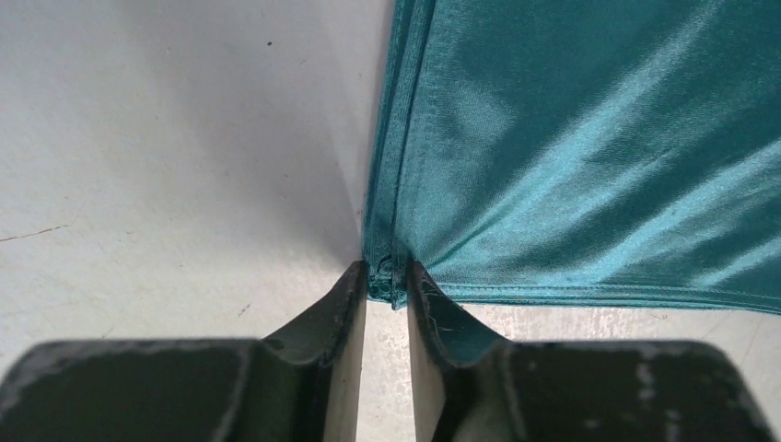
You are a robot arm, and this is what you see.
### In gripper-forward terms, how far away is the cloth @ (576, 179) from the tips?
2.1cm

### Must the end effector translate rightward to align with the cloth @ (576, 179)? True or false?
true

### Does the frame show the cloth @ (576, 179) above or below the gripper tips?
above

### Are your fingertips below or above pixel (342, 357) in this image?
above

